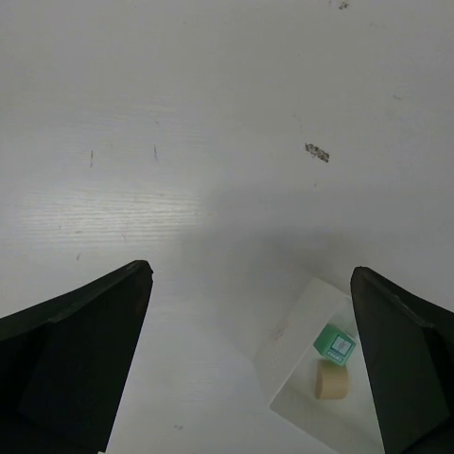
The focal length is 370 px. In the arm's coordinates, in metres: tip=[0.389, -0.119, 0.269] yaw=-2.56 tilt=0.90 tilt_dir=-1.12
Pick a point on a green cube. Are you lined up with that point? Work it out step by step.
Green cube: at (334, 344)
Spot straight below the gripper: (220, 247)
Gap right in the picture ≈ 0.119 m
Gap up in the picture ≈ -0.100 m
Picture right, in the arm's axes = (cos(yaw), sin(yaw)) = (cos(-2.56), sin(-2.56)) = (-0.836, -0.549)
Picture up, in the arm's axes = (-sin(yaw), cos(yaw)) = (0.549, -0.836)
Move = gap right × picture right + gap up × picture up = 0.119 × (-0.836, -0.549) + (-0.100) × (0.549, -0.836) = (-0.154, 0.018) m
Target = tip + move = (0.389, -0.119) + (-0.154, 0.018) = (0.235, -0.101) m
Length of the move = √((-0.154)² + 0.018²) = 0.155 m
Lined up (within 0.02 m)? 0.155 ≥ 0.02, so no
